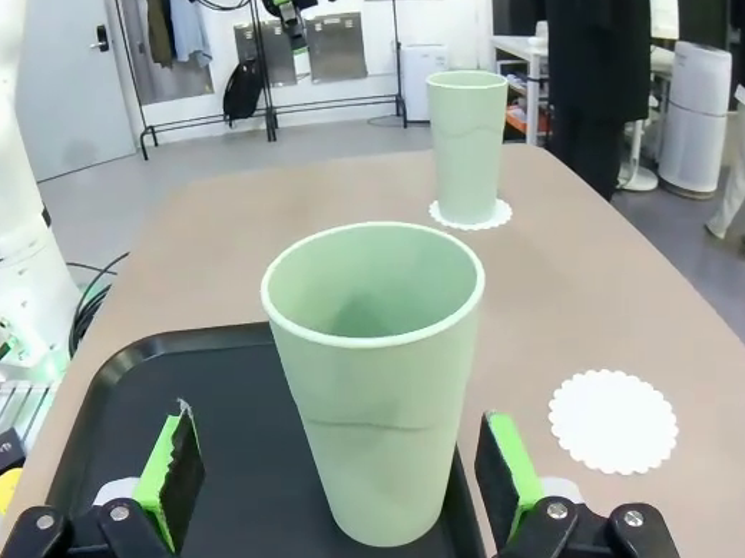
Measure the width of the cup from the image.
=> Around 3 in
Between the cup and the empty coaster, what's closest to the camera?
=> The cup
Give an estimate of the distance between the cup at pixel x=373, y=371 and the empty coaster at pixel x=612, y=419.
=> Around 9 in
